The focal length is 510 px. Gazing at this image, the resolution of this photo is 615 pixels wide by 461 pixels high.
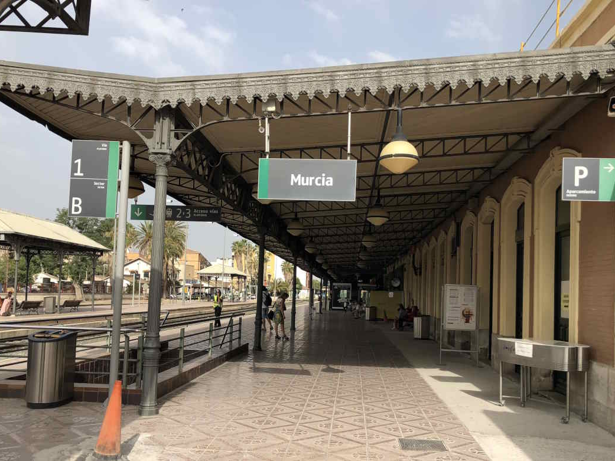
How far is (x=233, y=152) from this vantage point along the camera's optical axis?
35.3 feet

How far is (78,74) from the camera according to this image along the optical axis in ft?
24.6

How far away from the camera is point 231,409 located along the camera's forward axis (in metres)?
7.56

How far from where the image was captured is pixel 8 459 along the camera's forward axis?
5138 mm

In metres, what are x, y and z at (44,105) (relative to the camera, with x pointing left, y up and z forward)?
(4.31, 2.05, 8.48)

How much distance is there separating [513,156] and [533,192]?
1177 millimetres

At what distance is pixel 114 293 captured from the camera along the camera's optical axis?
19.2 feet

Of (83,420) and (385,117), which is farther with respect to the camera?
(385,117)

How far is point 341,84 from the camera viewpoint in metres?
7.28

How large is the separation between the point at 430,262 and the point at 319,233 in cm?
518

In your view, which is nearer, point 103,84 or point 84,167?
point 84,167

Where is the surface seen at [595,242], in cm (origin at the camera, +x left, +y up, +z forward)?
(-421, -17, 745)

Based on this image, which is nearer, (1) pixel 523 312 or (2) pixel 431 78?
(2) pixel 431 78

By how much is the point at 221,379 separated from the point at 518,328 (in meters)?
6.80

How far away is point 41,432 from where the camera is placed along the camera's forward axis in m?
6.07

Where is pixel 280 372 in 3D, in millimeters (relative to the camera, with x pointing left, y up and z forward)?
(582, -3047, 11032)

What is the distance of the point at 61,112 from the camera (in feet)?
28.8

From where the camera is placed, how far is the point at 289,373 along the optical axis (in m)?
10.9

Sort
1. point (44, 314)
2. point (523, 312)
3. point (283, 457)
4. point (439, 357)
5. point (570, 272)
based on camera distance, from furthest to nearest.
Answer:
1. point (44, 314)
2. point (439, 357)
3. point (523, 312)
4. point (570, 272)
5. point (283, 457)

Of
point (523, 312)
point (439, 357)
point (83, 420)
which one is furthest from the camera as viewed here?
point (439, 357)

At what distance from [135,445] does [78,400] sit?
2.49 metres

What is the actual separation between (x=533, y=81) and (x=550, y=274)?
4228 mm

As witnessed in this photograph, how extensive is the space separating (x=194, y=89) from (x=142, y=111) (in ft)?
5.84
